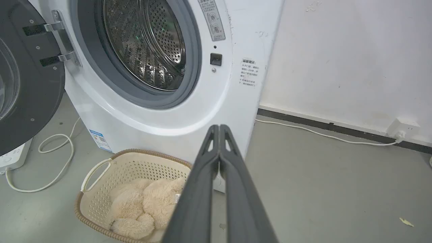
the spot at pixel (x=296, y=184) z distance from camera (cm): 64
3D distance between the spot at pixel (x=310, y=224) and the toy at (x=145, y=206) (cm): 52
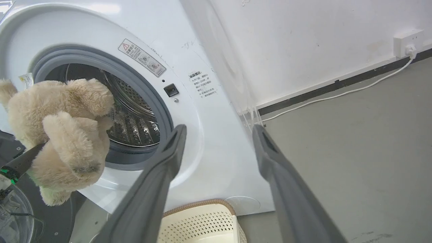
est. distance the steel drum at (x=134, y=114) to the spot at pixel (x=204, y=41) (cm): 32
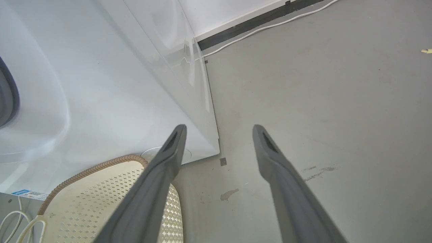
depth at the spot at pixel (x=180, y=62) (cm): 34
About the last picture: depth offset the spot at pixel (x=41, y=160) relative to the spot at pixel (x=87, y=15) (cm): 17
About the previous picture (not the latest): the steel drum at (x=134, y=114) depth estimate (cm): 46
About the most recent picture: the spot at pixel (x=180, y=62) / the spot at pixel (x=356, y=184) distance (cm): 42
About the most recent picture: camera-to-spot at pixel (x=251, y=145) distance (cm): 43
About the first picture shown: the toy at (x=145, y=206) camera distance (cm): 45
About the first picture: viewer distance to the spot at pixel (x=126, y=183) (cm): 56
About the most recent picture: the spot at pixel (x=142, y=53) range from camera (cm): 19
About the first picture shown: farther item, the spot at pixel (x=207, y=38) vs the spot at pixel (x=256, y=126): spot at pixel (x=256, y=126)
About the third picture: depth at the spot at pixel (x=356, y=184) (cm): 31
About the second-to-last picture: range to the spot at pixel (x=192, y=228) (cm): 54
